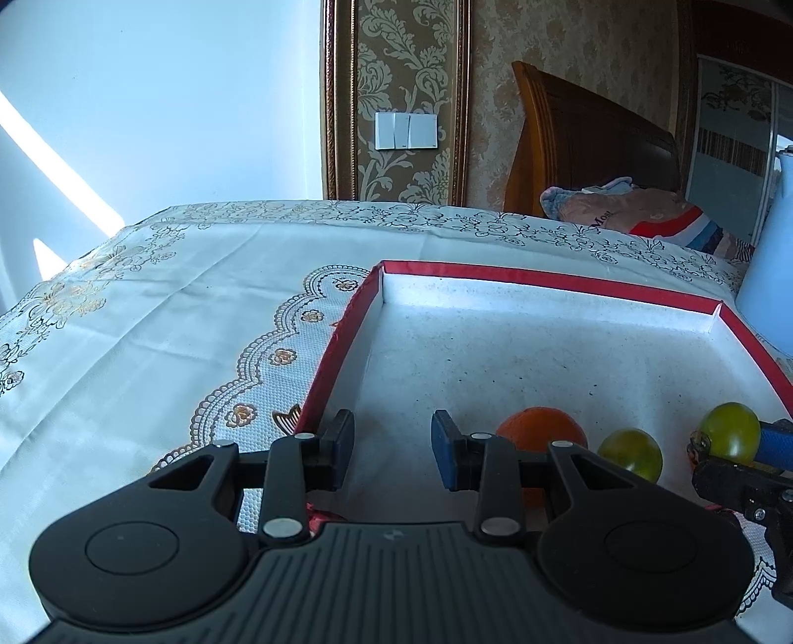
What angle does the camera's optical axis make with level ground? ~33 degrees
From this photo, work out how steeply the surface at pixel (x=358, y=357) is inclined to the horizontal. ~66 degrees
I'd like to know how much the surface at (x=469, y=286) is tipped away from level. ~79 degrees
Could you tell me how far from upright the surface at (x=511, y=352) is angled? ~88 degrees
